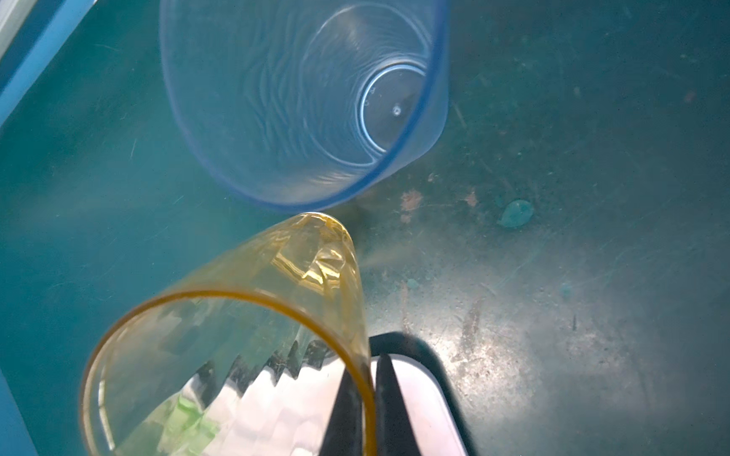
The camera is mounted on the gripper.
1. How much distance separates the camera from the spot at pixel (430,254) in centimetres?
I'd estimate 21.0 cm.
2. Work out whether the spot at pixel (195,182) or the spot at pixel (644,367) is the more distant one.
the spot at pixel (195,182)
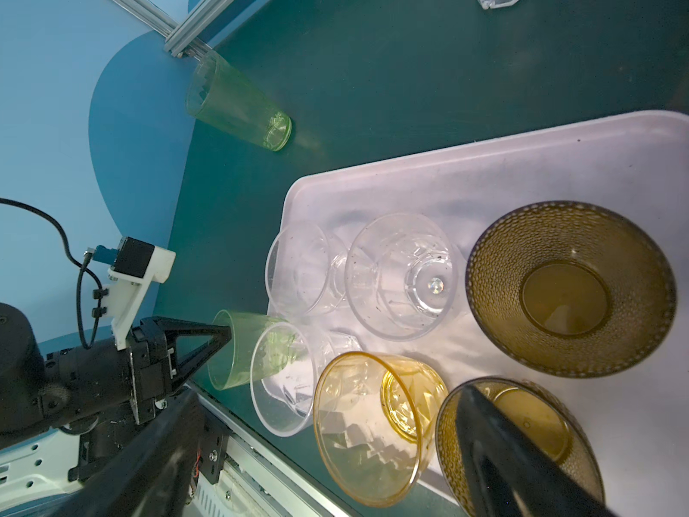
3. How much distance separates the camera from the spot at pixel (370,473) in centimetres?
I'd estimate 20.8 cm.
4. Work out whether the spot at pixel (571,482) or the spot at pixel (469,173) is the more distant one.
the spot at pixel (469,173)
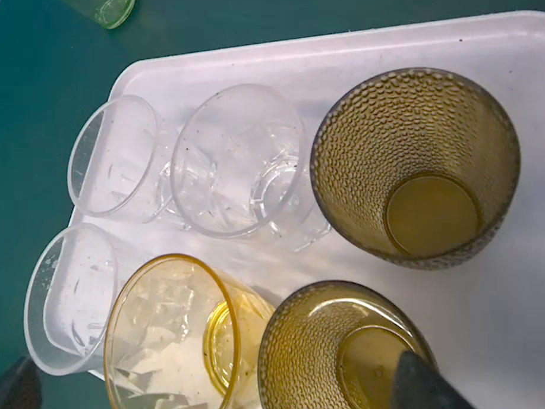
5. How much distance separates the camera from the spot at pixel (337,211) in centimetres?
I'd estimate 20.2 cm.
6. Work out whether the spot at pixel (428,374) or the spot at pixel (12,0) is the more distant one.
the spot at pixel (12,0)
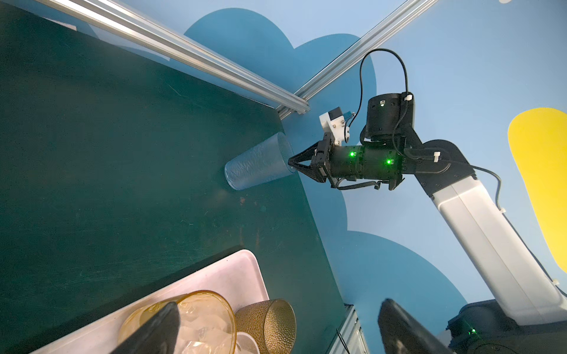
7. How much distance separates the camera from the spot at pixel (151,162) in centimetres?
I'd estimate 32.6 cm.
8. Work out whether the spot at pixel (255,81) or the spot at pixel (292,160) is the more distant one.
the spot at pixel (255,81)
